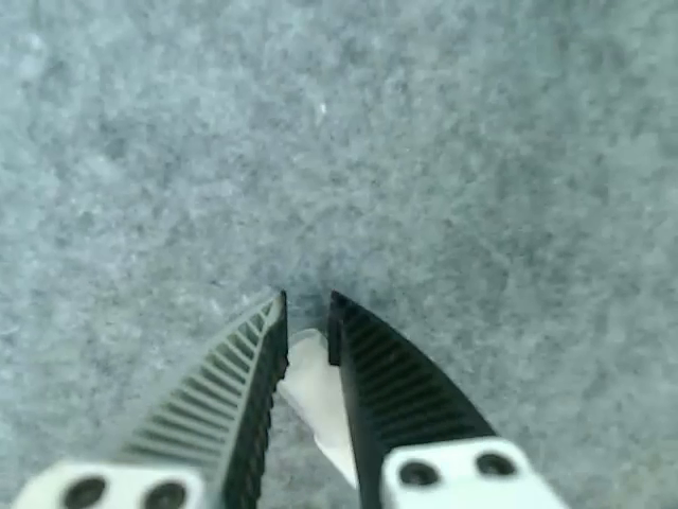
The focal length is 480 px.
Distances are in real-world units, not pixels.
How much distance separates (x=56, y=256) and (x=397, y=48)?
102 mm

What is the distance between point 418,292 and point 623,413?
0.259 feet

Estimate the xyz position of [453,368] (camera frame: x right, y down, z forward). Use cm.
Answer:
(3.5, 3.3, 14.4)

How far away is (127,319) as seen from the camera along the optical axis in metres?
0.14

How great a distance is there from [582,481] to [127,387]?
151 mm

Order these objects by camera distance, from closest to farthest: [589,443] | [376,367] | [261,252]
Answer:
[376,367], [261,252], [589,443]

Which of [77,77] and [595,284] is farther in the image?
[595,284]

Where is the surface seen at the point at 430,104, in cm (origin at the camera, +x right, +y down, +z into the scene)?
(2.2, -3.7, 11.4)

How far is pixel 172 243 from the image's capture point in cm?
12.7

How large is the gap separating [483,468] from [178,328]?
9.2 centimetres

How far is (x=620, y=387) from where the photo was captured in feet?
0.48

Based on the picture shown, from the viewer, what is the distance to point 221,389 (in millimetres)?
96

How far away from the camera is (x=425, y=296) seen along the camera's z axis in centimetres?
13.5

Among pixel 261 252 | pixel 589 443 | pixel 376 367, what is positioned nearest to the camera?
pixel 376 367

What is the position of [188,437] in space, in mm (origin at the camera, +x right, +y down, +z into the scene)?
(-26, 32, 85)

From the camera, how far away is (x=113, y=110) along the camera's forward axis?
0.371 ft

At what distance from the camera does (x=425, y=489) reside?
0.07 metres

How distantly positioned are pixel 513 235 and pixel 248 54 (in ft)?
0.26

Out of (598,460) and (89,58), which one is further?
(598,460)

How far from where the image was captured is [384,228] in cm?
12.6

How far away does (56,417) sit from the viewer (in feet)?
0.49

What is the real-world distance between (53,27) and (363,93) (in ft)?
0.23
